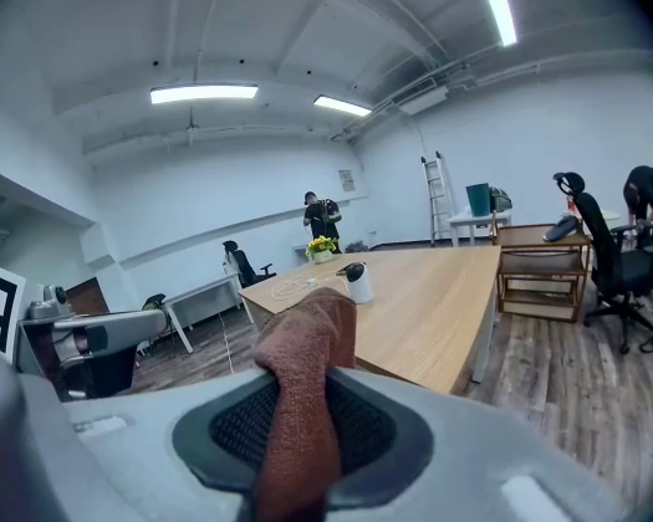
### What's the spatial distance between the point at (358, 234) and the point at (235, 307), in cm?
Best guess: 336.5 centimeters.

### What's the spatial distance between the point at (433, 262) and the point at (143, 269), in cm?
Best guess: 349.6 centimeters.

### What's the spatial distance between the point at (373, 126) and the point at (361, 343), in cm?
Best guess: 536.2 centimeters.

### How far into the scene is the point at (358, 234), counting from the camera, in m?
It's roughly 4.796 meters from the lens.

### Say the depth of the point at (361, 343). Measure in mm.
It's about 359 millimeters away.

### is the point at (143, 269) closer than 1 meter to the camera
nope

